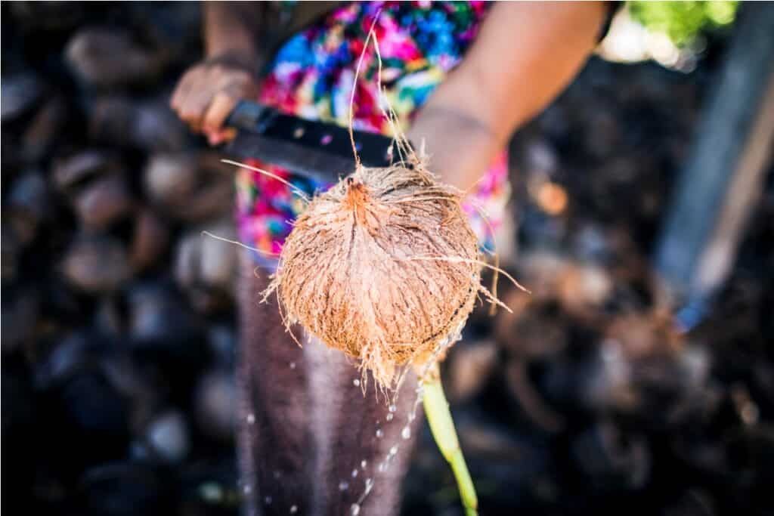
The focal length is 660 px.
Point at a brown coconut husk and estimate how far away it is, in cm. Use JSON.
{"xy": [384, 262], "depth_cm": 44.2}
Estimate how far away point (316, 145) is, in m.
0.553
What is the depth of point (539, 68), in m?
0.521
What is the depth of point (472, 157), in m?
0.511
